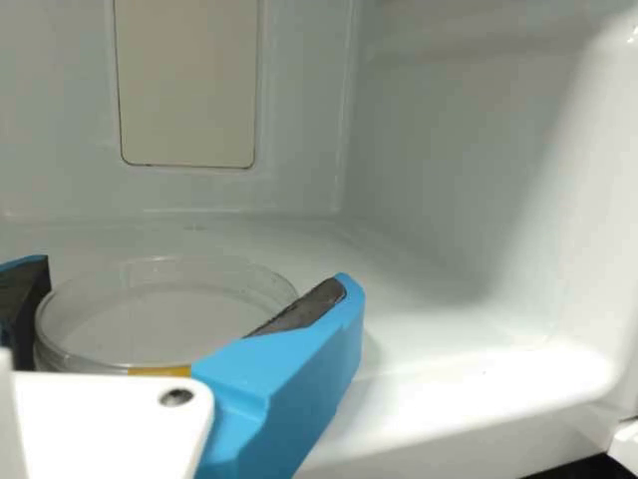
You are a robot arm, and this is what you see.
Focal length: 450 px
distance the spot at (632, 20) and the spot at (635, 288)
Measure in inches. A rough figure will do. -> ~4 in
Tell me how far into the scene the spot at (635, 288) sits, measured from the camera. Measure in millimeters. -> ~149 mm
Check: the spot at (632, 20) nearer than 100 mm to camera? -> no
